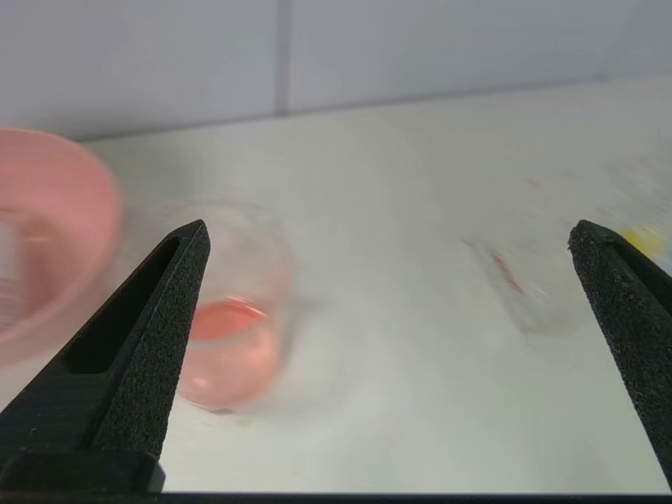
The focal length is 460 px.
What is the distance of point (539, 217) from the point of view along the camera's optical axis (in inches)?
15.62

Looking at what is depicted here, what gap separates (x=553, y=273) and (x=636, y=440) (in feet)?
0.424

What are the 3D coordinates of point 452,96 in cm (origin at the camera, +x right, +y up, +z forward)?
(12.5, 16.6, 48.4)

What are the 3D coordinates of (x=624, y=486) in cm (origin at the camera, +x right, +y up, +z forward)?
(18.1, -14.7, 27.9)

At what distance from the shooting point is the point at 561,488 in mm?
275

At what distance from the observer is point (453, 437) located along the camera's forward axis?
0.286 m

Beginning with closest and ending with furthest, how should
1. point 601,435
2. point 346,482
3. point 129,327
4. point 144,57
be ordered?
point 129,327
point 346,482
point 601,435
point 144,57

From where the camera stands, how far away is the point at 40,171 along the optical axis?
29.6cm

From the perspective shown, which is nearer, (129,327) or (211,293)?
(129,327)

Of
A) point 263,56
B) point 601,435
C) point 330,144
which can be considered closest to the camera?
point 601,435

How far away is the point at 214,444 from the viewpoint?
0.270 metres

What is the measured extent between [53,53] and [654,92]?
625mm

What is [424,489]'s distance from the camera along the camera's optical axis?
0.267 m

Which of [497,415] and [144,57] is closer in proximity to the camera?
[497,415]

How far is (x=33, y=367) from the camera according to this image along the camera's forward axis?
11.22 inches

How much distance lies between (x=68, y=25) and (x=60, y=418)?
33.0 cm

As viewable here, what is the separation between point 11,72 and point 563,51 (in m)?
0.523

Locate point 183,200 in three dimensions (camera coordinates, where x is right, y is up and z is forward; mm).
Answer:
(-119, 40, 364)

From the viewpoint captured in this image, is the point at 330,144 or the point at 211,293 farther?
the point at 330,144

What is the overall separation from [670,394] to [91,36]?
0.376 meters

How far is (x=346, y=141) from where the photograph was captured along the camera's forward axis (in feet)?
1.390

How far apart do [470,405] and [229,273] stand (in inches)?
7.46

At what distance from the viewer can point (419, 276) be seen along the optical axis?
350mm
